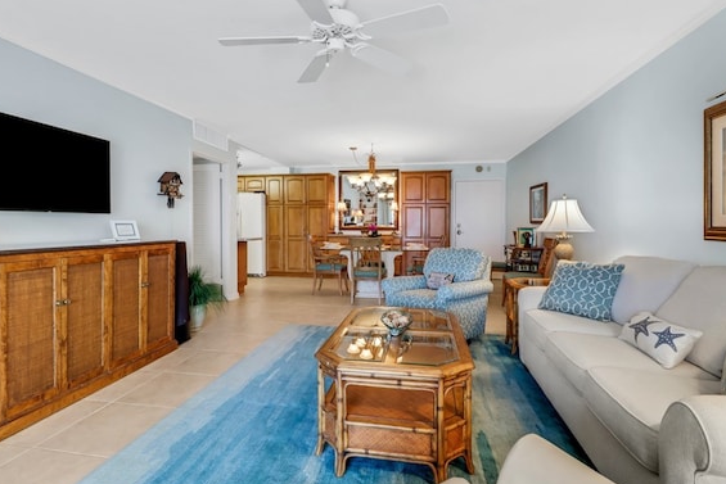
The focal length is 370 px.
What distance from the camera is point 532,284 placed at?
3.52m

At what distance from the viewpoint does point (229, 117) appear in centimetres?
435

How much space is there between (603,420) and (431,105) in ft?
10.8

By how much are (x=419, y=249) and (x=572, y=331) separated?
3666mm

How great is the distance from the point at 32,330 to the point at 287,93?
271cm

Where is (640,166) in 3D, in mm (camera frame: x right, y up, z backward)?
(2167, 592, -2978)

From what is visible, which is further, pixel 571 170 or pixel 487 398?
pixel 571 170

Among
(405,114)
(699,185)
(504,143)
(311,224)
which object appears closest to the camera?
(699,185)

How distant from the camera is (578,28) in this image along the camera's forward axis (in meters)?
2.43

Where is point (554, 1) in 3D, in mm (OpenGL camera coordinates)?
(1072, 1349, -2118)

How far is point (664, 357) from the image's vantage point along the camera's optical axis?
5.87 ft

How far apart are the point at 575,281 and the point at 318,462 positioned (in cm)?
212

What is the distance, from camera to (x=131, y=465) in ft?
5.81

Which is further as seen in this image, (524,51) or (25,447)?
(524,51)

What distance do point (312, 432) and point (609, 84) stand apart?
371cm

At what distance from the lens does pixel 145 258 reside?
3.08 m

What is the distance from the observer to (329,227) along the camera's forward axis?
7.99 metres

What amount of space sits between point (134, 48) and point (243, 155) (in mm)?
4402

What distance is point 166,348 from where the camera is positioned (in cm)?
334

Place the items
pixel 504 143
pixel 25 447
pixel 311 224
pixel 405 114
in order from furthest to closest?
pixel 311 224 > pixel 504 143 > pixel 405 114 > pixel 25 447

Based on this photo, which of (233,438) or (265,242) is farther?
(265,242)

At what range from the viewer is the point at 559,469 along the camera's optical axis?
107 cm

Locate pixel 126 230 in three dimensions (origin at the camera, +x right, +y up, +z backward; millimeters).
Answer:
(-2114, 102, -3242)
